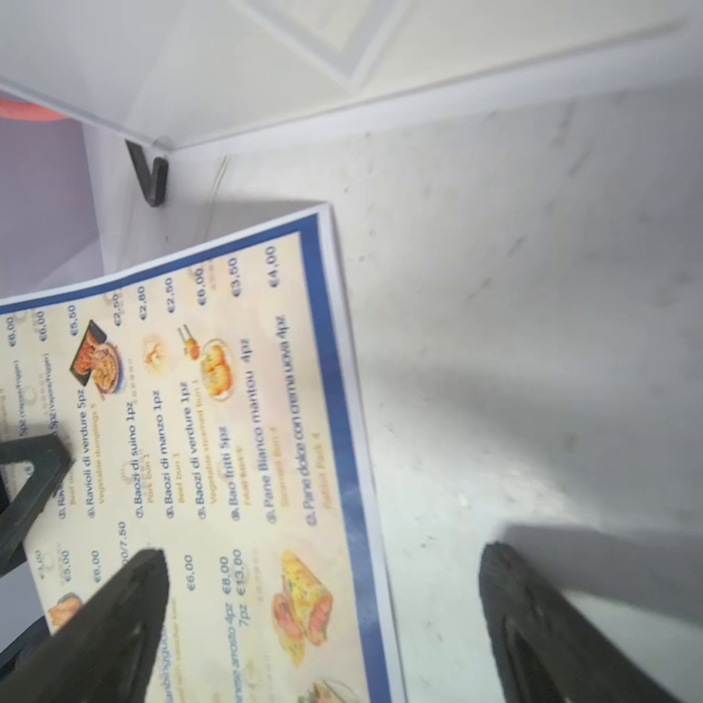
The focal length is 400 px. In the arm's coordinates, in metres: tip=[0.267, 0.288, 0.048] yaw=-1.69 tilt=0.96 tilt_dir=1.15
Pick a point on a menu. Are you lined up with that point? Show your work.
Menu: pixel (228, 439)
Spot straight below the gripper: (425, 511)
Error right in the image ~ -0.079 m
Error up in the image ~ -0.001 m
Image right, in the arm's axes = (cos(yaw), sin(yaw)) = (cos(-1.69), sin(-1.69)) = (-0.119, -0.993)
Image up, in the arm's axes = (-sin(yaw), cos(yaw)) = (0.993, -0.119)
Move = error right * image right + error up * image up = -0.079 * (-0.119, -0.993) + (-0.001) * (0.993, -0.119) = (0.008, 0.079) m
Goal = tip + move = (0.267, 0.288) + (0.008, 0.079) = (0.275, 0.367) m
Length of the move = sqrt(0.008**2 + 0.079**2) = 0.079 m
Lined up (within 0.02 m)? 0.079 >= 0.02, so no
